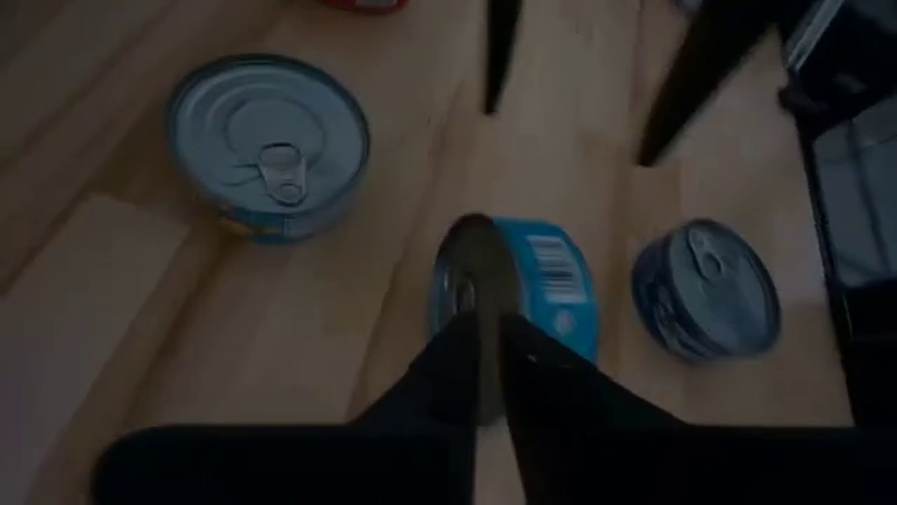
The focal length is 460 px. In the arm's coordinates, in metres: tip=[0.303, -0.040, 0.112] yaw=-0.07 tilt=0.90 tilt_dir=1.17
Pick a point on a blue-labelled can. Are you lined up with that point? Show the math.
Blue-labelled can: at (509, 271)
Where the gripper would land if it went straight down: (382, 407)
Offset right in the picture ≈ 0.020 m
Offset up in the picture ≈ 0.032 m
Picture right, in the arm's axes = (cos(yaw), sin(yaw)) = (cos(-0.07), sin(-0.07)) = (0.998, -0.070)
Picture up, in the arm's axes = (-sin(yaw), cos(yaw)) = (0.070, 0.998)
Move = offset right × picture right + offset up × picture up = 0.020 × (0.998, -0.070) + 0.032 × (0.070, 0.998) = (0.022, 0.031) m
Target = tip + move = (0.303, -0.040) + (0.022, 0.031) = (0.325, -0.009) m
Length of the move = √(0.022² + 0.031²) = 0.038 m
Lined up (within 0.02 m)? 0.038 ≥ 0.02, so no
